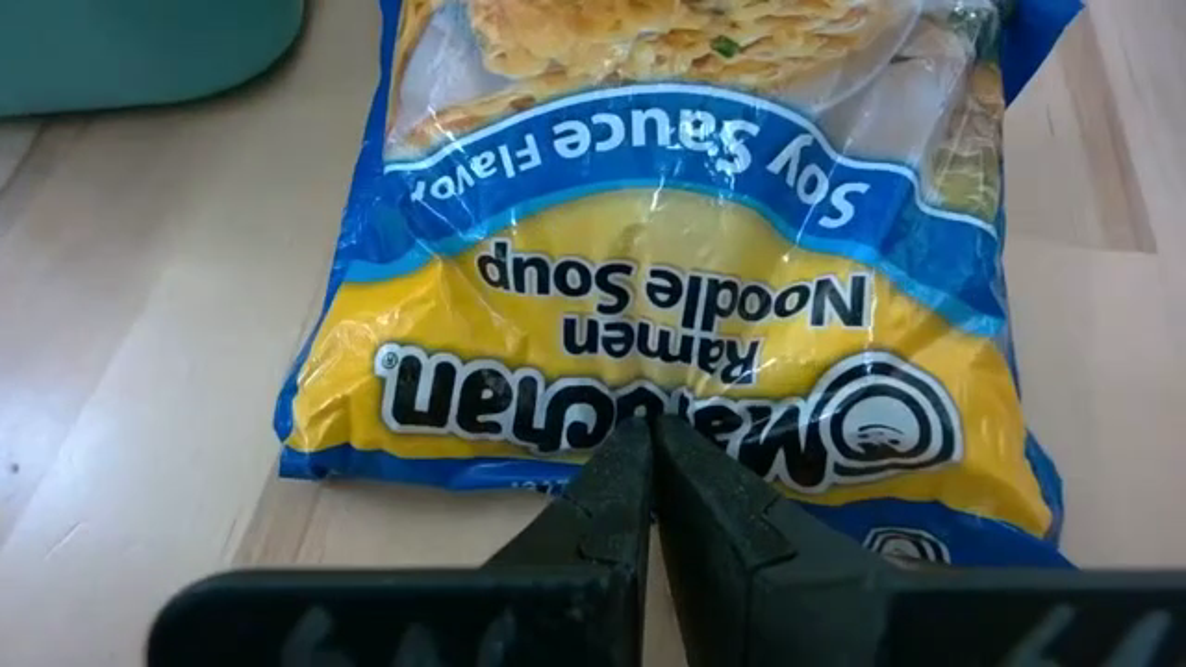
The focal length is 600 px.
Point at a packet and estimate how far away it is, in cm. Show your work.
Pixel: (673, 221)
Edges: (331, 268), (1000, 282)
Size in pixels = √((1000 − 331)² + (282 − 268)²) = 669 px
Actual size ≈ 10.9 cm
Depth = focal length × actual size ÷ size in pixels = 600 × 10.9 ÷ 669 = 9.8 cm
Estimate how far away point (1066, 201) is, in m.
0.134
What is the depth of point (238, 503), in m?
0.108
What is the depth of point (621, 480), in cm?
7.9
